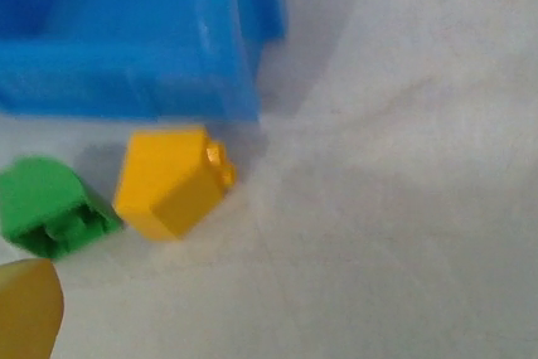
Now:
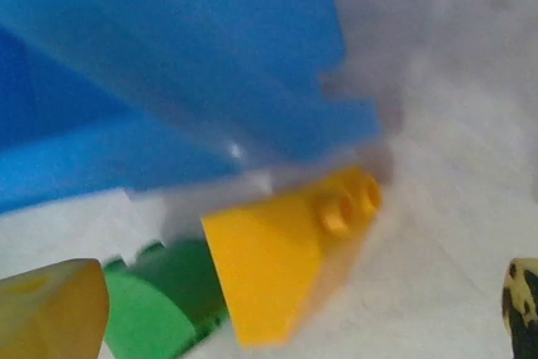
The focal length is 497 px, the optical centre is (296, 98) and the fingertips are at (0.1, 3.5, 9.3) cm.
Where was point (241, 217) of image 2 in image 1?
[165, 140]
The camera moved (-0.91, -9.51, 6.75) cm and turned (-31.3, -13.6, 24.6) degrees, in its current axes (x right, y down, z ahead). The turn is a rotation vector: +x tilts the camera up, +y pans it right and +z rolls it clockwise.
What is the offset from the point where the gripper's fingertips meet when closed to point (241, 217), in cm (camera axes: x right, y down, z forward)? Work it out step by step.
In image 1: (165, 140)
Lens distortion: small
With the camera's turn undone = (165, 140) rotated by (31.3, 13.6, -24.6) degrees = (249, -108)
Shift in y = -108 - 217 = -325 px
Pixels from centre = -108 - 98 = -206 px
Depth = (focal length · move down - pixels from centre · move ahead) / shift = (497 · (-9.51) - (-206) · 6.75) / (-325) = (-4726.47 - (-1390.5)) / (-325) = -3335.97 / (-325) = 10.3 cm
Right of the camera = (x - centre x) · depth / focal length = (241 - 296) · 10.3 / 497 = -1.1 cm
Down from the camera = (y - centre y) · depth / focal length = (217 - 98) · 10.3 / 497 = 2.5 cm
From the fingertips = (right, down, depth) - fingertips = (-1.1, 2.5, 10.3) - (0.1, 3.5, 9.3) = (-1.2, -1.0, 1.0) cm
Would closing now pinch that exact spot? maybe
